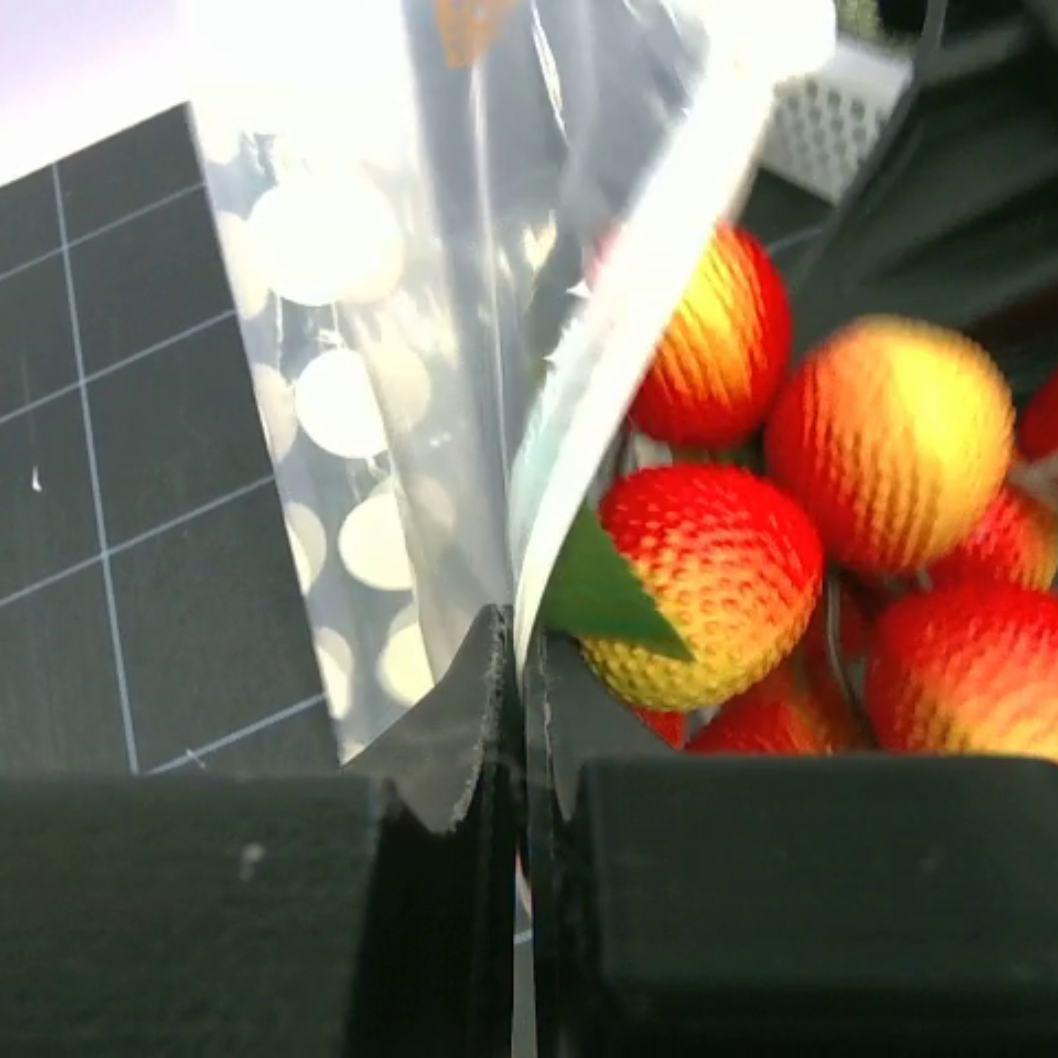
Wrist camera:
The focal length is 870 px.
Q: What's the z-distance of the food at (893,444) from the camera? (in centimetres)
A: 12.1 centimetres.
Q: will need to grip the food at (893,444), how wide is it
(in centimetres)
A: 3.4 centimetres.
